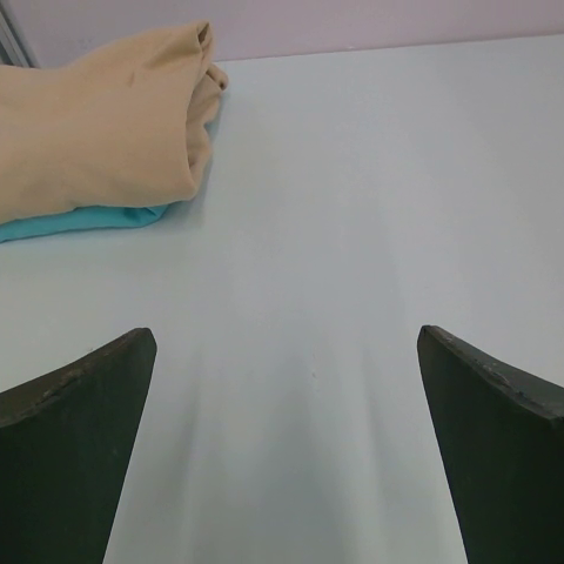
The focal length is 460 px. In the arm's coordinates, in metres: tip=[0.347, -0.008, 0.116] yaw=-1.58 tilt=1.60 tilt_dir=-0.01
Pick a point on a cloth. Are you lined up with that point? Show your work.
Cloth: at (102, 129)
Where the gripper would land, going straight down: (304, 458)
Offset right in the image ≈ -0.118 m
Offset up in the image ≈ 0.180 m
Image right, in the arm's axes = (cos(yaw), sin(yaw)) = (cos(-1.58), sin(-1.58)) = (-0.009, -1.000)
Image up, in the arm's axes = (-sin(yaw), cos(yaw)) = (1.000, -0.009)
Move = offset right · image right + offset up · image up = -0.118 · (-0.009, -1.000) + 0.180 · (1.000, -0.009) = (0.181, 0.116) m
Target = tip + move = (0.347, -0.008) + (0.181, 0.116) = (0.528, 0.108) m
Length of the move = √(0.181² + 0.116²) = 0.215 m
Lined up (within 0.02 m)? 0.215 ≥ 0.02, so no
